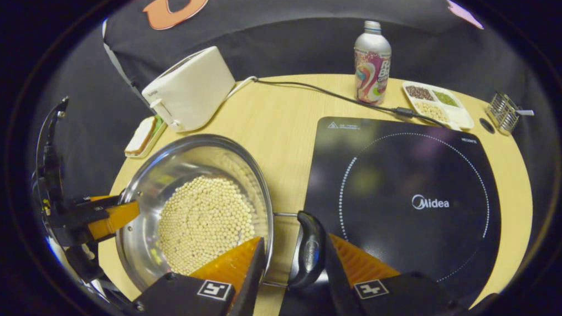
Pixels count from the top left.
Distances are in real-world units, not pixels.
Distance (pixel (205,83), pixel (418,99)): 46.0 centimetres
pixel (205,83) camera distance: 34.1 centimetres
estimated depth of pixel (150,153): 41.1 centimetres
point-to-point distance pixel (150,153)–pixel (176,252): 36.2 centimetres
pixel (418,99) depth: 26.9 centimetres
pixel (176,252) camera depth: 18.2 centimetres
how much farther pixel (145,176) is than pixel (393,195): 5.4 centimetres
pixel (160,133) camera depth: 43.5 centimetres
